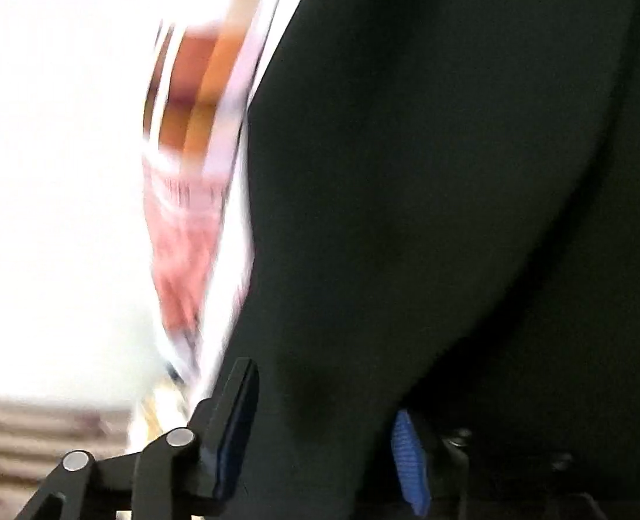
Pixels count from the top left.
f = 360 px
[INFO] the surface at (74, 397) camera distance (centimeters): 89.7
[INFO] distance camera to the surface at (196, 173) (centimeters): 42.8
[INFO] nearest pick (the surface at (492, 158), the surface at (11, 251)): surface at (492, 158)
[INFO] estimated depth of the surface at (73, 53) (centimeters): 39.5
[INFO] depth reading for the surface at (186, 282) (centimeters): 56.1
[INFO] Euclidean distance the surface at (11, 251) to the surface at (116, 114) (centimeters): 41.2
[INFO] camera depth of the surface at (116, 114) (centimeters): 48.6
